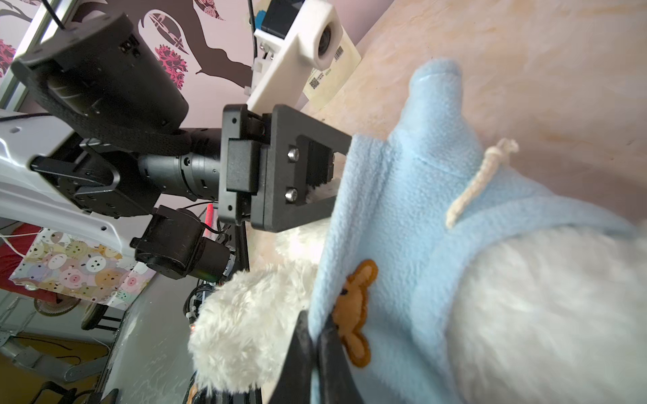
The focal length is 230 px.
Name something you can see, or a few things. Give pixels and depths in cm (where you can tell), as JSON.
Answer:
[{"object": "cream twisted cord", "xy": [479, 182]}, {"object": "light blue fleece shirt", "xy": [403, 209], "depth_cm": 8.9}]

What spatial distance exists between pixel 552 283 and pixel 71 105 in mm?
219

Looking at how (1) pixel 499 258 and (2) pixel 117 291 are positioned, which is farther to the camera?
(2) pixel 117 291

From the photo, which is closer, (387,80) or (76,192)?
(76,192)

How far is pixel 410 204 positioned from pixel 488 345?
0.05m

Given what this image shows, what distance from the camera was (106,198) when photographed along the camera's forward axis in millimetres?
182

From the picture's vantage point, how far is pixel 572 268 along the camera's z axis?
0.06 metres

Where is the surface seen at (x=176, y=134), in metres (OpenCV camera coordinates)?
(-0.100, -0.038, 0.164)

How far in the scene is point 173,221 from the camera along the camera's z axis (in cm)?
33.7

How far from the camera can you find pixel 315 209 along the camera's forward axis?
0.424 feet

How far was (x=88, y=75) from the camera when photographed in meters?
0.12

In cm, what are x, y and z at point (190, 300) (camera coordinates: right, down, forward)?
(-24.1, 19.8, 44.2)

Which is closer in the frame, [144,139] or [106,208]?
[144,139]

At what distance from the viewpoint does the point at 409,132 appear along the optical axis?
0.09 metres

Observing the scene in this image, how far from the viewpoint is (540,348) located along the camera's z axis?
62 mm

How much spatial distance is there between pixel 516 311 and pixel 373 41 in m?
0.55

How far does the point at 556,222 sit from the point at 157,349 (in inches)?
24.25

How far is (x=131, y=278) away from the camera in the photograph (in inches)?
26.34
